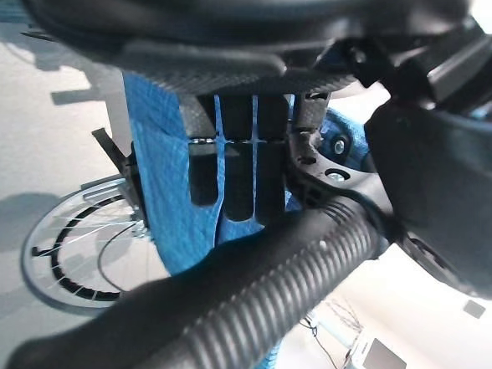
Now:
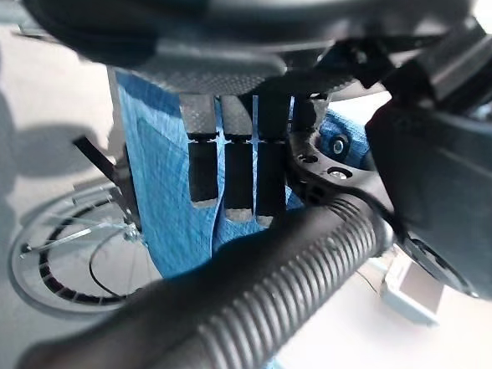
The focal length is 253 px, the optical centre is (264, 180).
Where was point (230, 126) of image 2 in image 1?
moved
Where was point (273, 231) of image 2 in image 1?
on the gripper
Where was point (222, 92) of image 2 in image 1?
on the gripper
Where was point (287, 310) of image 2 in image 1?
on the gripper
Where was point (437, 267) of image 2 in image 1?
on the gripper
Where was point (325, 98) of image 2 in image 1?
on the gripper
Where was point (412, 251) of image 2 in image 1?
on the gripper
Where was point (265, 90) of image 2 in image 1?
on the gripper
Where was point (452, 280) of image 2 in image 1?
on the gripper
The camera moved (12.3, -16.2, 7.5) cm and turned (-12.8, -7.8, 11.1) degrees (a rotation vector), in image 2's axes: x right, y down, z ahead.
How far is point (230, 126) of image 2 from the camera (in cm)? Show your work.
Same point in image 1: it moved, so can't triangulate
Estimated depth ≈ 12.5 cm
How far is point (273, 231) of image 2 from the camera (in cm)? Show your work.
Same point in image 1: it moves with the camera, so can't triangulate
Estimated depth ≈ 6.7 cm
